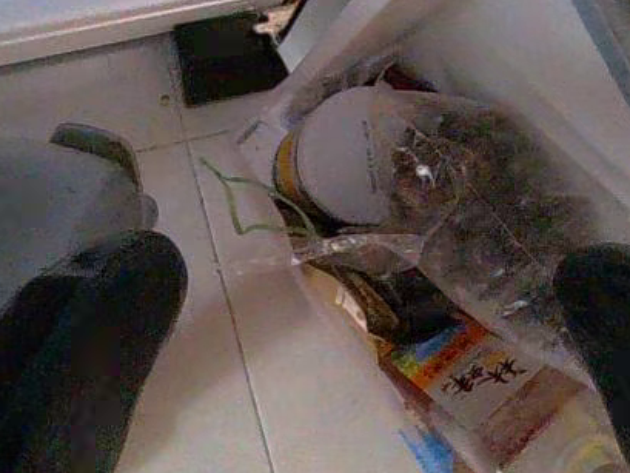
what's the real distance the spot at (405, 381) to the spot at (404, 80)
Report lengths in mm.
178 mm.
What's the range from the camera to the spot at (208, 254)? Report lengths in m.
0.548 m.
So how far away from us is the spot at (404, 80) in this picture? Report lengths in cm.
37.9 cm.
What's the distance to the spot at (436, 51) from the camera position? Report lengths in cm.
34.0 cm.
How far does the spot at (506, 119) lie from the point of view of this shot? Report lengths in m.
0.304 m.
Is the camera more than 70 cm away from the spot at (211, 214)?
No.
